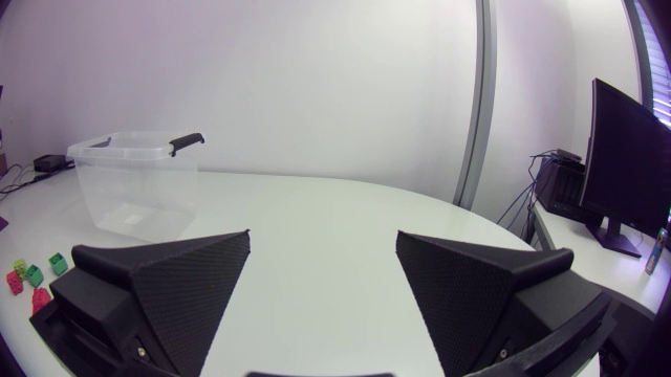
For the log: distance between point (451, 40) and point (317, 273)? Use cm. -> 92.6 centimeters
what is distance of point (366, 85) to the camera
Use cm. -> 75.0 centimeters
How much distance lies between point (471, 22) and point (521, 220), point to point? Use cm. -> 101.5 centimeters
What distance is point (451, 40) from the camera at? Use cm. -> 72.4 centimeters
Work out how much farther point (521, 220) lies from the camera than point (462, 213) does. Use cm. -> 33.7 centimeters
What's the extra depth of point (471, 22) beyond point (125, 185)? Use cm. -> 41.2 centimeters
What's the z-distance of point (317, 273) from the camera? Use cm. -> 34.6 centimeters
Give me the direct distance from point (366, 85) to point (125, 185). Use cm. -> 72.9 centimeters
